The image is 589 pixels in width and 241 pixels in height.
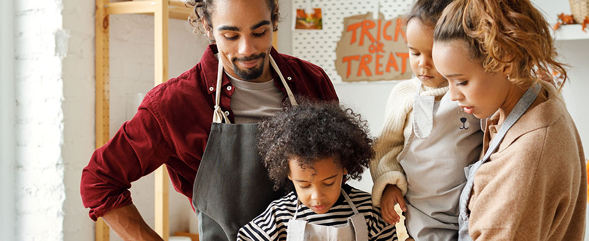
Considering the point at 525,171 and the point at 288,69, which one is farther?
the point at 288,69

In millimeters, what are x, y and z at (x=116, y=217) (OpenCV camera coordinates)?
(-420, 229, 1981)

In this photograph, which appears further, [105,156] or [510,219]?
[105,156]

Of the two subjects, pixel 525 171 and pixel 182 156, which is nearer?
pixel 525 171

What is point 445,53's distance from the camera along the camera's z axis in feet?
4.91

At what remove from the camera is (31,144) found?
320 cm

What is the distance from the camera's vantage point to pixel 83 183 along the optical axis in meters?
1.97

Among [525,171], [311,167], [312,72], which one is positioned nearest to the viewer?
[525,171]

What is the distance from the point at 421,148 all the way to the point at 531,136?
393mm

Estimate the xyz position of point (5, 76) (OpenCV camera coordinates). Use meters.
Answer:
(-1.10, -0.17, 3.20)

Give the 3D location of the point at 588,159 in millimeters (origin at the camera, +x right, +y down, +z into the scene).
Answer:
(1164, 155, 3414)

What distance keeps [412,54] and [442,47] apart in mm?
269

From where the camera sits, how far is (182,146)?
188 cm

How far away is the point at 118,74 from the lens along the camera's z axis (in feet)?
11.1

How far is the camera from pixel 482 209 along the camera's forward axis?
4.87ft

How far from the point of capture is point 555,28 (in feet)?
10.7

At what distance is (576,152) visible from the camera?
1.49 metres

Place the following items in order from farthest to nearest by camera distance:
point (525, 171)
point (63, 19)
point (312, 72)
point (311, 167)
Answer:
1. point (63, 19)
2. point (312, 72)
3. point (311, 167)
4. point (525, 171)

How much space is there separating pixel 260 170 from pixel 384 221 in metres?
0.29

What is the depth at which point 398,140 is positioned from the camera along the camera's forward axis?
1899 mm

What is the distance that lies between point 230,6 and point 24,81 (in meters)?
1.72

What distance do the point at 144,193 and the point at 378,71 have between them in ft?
3.83

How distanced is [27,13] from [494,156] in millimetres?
2234
